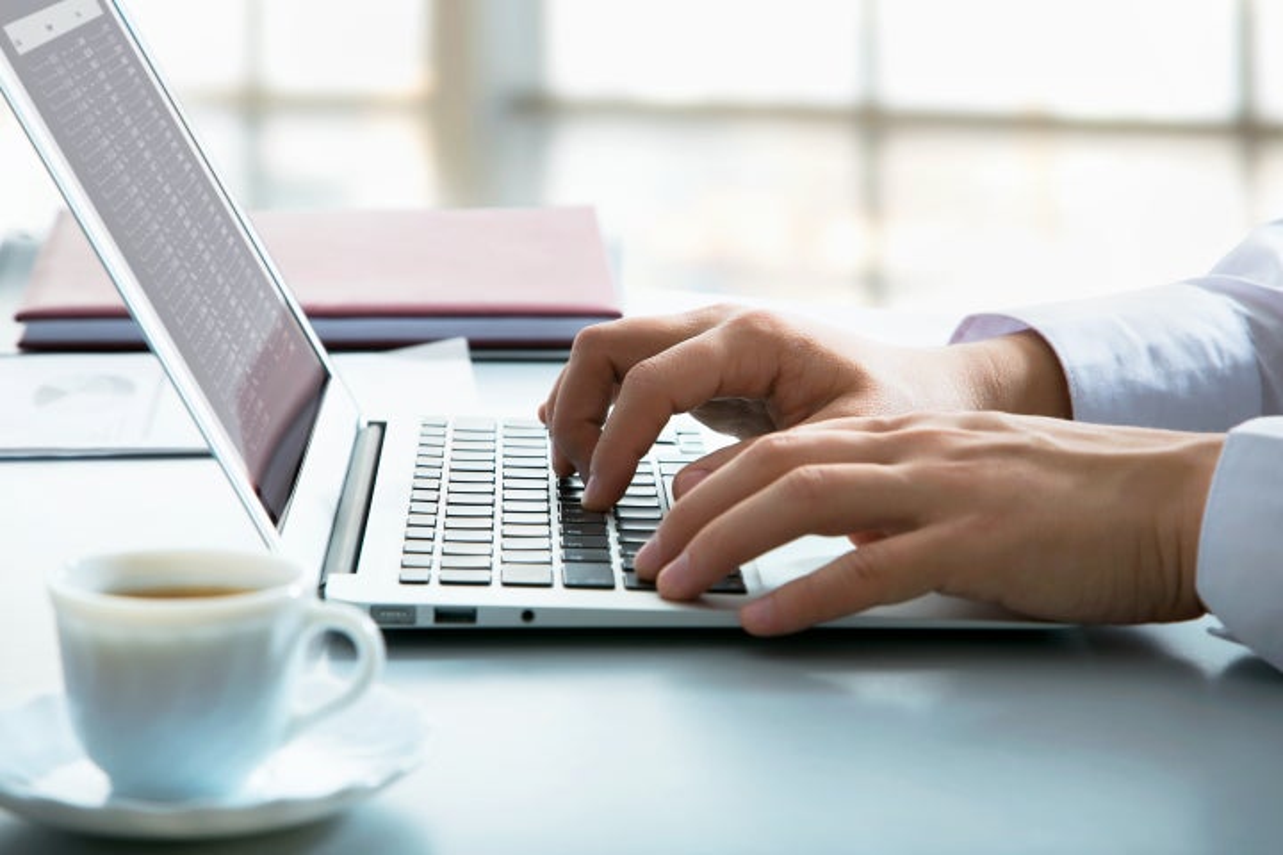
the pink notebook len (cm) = 26.8
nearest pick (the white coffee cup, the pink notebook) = white coffee cup
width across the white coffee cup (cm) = 7.8
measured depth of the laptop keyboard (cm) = 85.0
